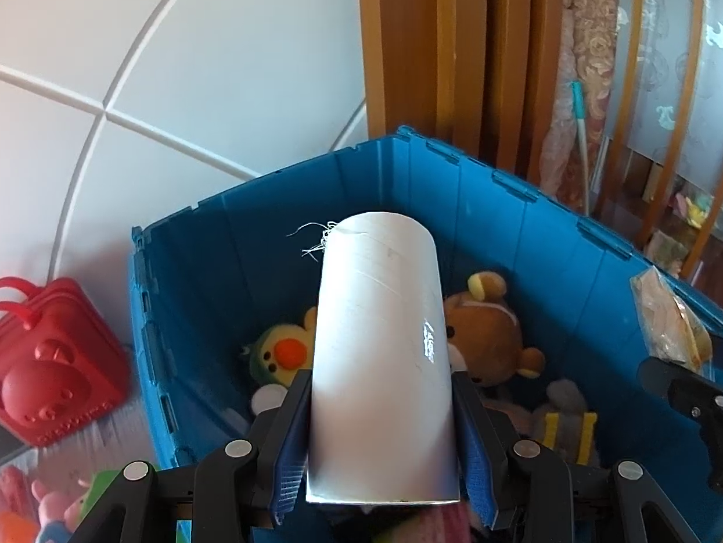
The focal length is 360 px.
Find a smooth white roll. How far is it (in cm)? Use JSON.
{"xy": [382, 431], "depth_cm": 8.5}
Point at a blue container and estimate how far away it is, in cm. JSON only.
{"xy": [221, 270], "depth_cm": 45.2}
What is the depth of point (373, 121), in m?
0.590
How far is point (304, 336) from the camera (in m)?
0.503
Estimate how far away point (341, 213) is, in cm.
52.3
